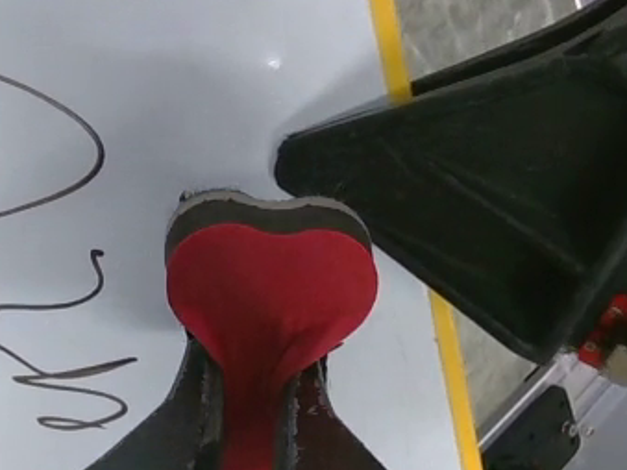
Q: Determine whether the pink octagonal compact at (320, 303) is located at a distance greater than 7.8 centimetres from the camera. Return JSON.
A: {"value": null}
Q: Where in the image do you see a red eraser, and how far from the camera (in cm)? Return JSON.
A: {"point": [265, 282], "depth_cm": 13}
